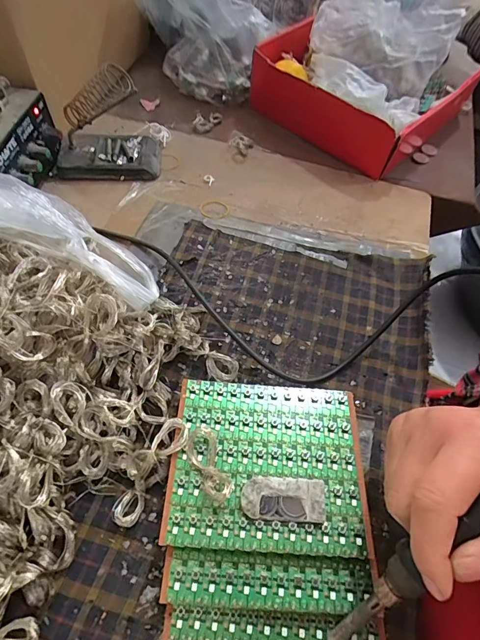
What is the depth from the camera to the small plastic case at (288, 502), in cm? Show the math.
Edge pixels: (240, 497), (325, 502)
Physical size parallel to the image plane ≈ 5.3 cm
Size in the image = √((325 − 240)² + (502 − 497)²) = 85 px
Focal length ≈ 390 px
Depth = focal length × physical size / size in the image = 390 × 5.3 / 85 = 24.3 cm
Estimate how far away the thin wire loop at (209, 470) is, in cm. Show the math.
Edge pixels: (195, 429), (221, 503)
Physical size parallel to the image plane ≈ 5.1 cm
Size in the image = √((221 − 195)² + (503 − 429)²) = 78 px
Depth = focal length × physical size / size in the image = 390 × 5.1 / 78 = 25.5 cm
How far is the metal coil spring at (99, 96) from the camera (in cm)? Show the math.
Edge pixels: (64, 116), (128, 73)
Physical size parallel to the image plane ≈ 7.9 cm
Size in the image = √((128 − 64)² + (116 − 73)²) = 77 px
Depth = focal length × physical size / size in the image = 390 × 7.9 / 77 = 40.0 cm
